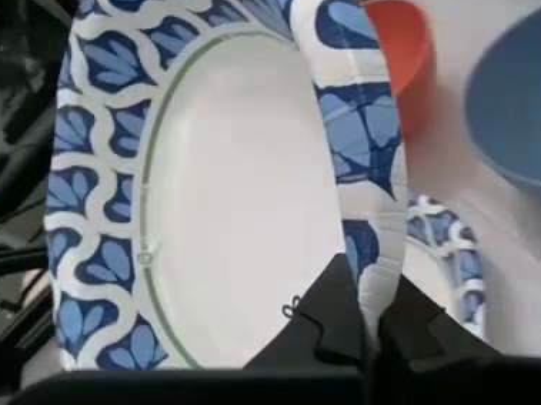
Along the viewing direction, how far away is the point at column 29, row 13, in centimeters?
27.1
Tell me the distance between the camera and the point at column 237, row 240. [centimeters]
16.6
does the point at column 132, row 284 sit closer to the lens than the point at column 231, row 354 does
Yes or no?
No
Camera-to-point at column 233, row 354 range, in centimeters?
16.3
